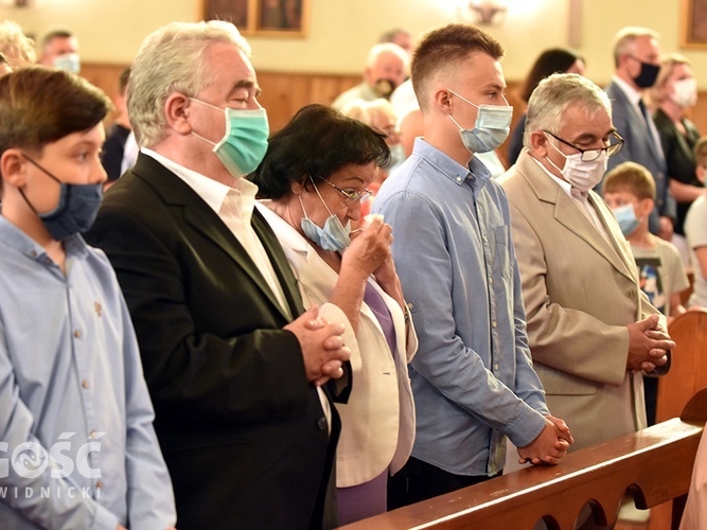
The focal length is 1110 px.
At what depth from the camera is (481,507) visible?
2.45 metres

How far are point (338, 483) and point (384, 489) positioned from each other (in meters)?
0.14

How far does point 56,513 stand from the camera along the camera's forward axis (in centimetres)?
181

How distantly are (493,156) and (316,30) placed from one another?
17.2 feet

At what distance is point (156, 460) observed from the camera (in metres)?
2.00

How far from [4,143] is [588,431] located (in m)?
2.09

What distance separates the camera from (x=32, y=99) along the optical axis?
6.21 ft

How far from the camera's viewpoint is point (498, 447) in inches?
120

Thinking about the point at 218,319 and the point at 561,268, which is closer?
the point at 218,319

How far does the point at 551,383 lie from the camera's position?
11.2ft

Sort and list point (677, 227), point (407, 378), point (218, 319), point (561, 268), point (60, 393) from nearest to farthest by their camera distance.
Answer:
1. point (60, 393)
2. point (218, 319)
3. point (407, 378)
4. point (561, 268)
5. point (677, 227)

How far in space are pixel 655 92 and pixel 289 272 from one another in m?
5.73

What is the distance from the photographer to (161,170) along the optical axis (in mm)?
2319

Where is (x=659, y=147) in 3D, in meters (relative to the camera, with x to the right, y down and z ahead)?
(1.85, -0.71, 6.76)

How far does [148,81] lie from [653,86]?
5.35 meters

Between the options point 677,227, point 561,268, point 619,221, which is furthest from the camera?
point 677,227

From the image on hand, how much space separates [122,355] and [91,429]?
0.16 meters

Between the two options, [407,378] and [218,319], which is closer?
[218,319]

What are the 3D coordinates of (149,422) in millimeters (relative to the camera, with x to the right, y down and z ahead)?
(-368, 285, 2012)

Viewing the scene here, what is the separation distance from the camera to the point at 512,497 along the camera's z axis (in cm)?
255

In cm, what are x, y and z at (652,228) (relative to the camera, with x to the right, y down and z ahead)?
(168, -21, 628)

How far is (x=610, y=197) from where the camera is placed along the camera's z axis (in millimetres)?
5206

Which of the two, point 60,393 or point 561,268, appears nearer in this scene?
point 60,393
